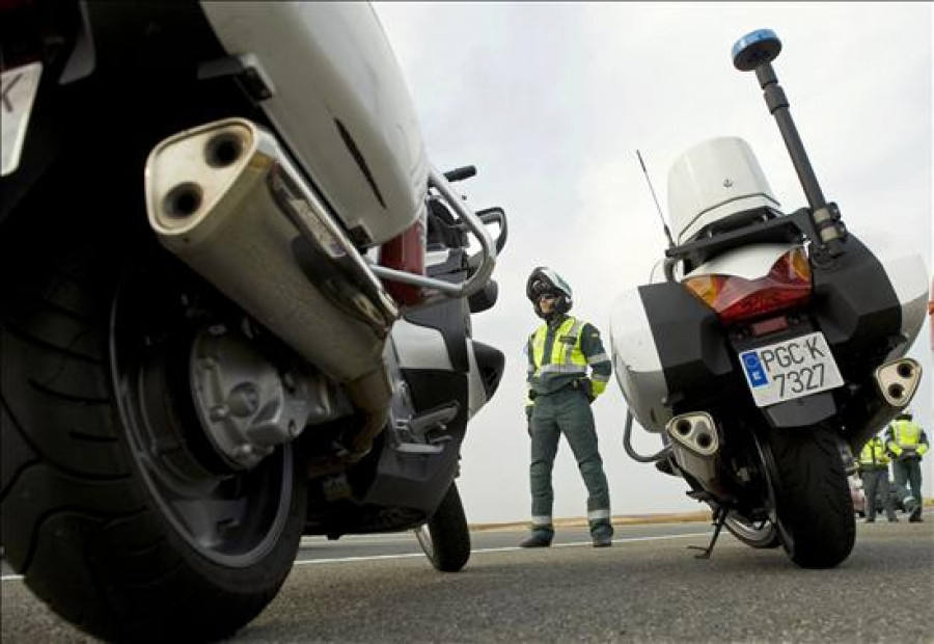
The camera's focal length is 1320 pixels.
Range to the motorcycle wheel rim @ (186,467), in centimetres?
It's about 218.2 centimetres away.
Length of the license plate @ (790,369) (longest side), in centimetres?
About 21.1 centimetres, I think.
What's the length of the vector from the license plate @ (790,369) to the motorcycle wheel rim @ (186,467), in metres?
Around 1.521 metres.
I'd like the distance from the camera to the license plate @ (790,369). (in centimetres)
Depth: 308.0 centimetres.
